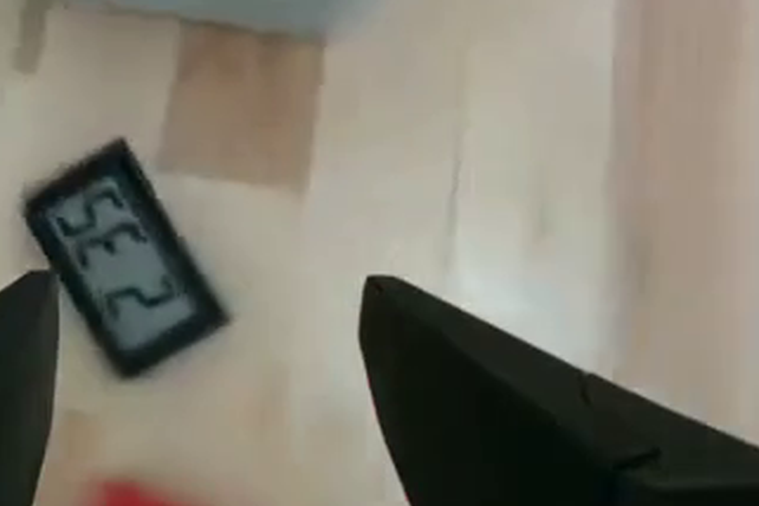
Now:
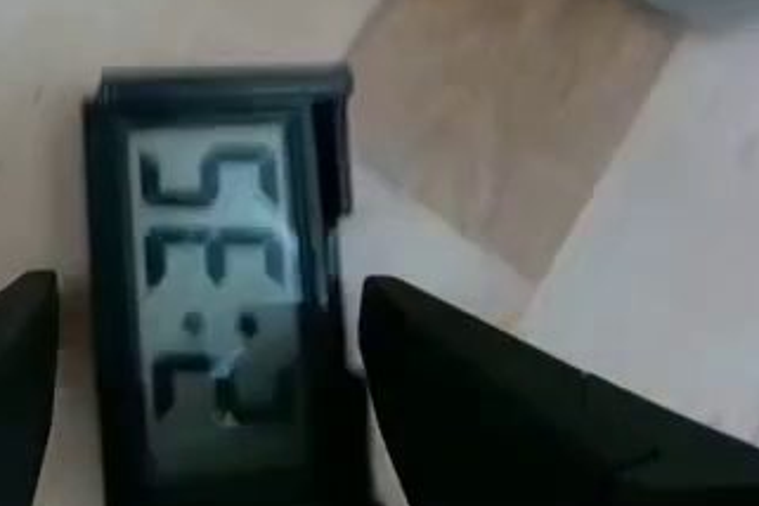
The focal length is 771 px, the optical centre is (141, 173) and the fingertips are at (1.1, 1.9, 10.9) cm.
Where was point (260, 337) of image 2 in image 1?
[145, 268]
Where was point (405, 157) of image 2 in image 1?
[213, 162]
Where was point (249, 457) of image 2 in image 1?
[167, 320]
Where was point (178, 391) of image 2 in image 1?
[119, 306]
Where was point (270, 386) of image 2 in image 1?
[160, 286]
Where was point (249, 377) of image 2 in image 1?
[148, 286]
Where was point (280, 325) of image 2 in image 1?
[151, 259]
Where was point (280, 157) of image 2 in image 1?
[116, 188]
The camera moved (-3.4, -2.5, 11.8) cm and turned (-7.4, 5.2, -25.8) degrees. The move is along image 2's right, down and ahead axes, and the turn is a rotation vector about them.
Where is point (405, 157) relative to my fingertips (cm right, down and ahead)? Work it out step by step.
Match in image 1: (213, 162)
Lens distortion: small
Without the rotation = (213, 162) rotated by (7.4, -5.2, 25.8) degrees = (165, 82)
Parallax in x = 165 - 405 = -240 px
Pixels from centre = 165 - 141 = 24 px
Depth = (focal length * move right - pixels from centre * move ahead) / parallax = (771 * (-3.4) - 24 * 11.8) / (-240) = (-2621.4 - 283.2) / (-240) = -2904.6 / (-240) = 12.1 cm
Right of the camera = (x - centre x) * depth / focal length = (405 - 141) * 12.1 / 771 = 4.1 cm
Down from the camera = (y - centre y) * depth / focal length = (157 - 173) * 12.1 / 771 = -0.3 cm
Offset = (right, down, depth) - fingertips = (4.1, -0.3, 12.1) - (1.1, 1.9, 10.9) = (3.0, -2.2, 1.2) cm
Between the fingers? no
